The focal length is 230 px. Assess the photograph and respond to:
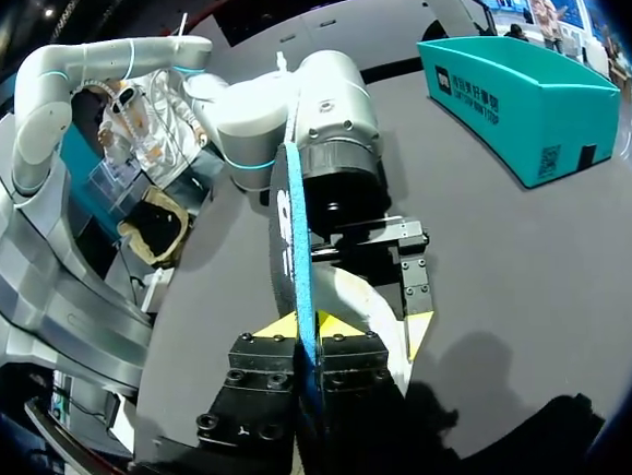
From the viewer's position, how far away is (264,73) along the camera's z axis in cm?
190.0

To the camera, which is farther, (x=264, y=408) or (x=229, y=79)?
(x=229, y=79)

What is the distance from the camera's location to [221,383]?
0.720 feet

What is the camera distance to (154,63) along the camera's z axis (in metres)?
0.299

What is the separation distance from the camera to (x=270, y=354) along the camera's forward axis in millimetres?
81

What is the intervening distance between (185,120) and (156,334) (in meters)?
1.053

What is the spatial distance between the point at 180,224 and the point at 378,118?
1.753 metres

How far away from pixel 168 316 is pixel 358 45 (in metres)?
2.495

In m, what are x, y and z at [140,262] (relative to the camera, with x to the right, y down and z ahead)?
(-0.896, 0.139, 0.934)

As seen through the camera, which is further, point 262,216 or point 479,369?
point 262,216

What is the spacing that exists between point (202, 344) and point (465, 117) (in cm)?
55.6

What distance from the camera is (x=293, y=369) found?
0.249ft

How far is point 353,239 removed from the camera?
0.182 meters

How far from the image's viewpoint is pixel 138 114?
0.740 m

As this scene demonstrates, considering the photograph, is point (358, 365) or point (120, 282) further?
point (120, 282)

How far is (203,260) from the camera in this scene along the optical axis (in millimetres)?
385

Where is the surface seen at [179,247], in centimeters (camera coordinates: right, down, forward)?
(-105.2, 8.4, 157.3)

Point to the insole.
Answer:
(294, 228)
